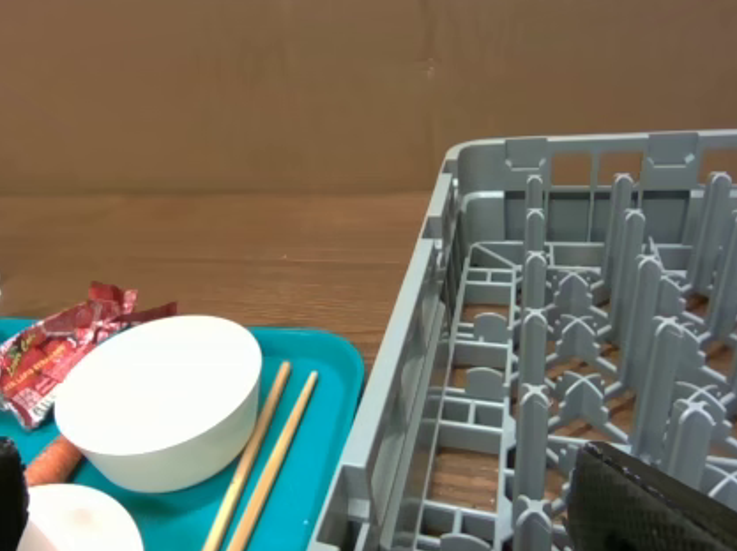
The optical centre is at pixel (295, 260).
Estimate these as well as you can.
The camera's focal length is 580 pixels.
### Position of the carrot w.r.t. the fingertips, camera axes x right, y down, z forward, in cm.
[-13.7, 8.1, 22.5]

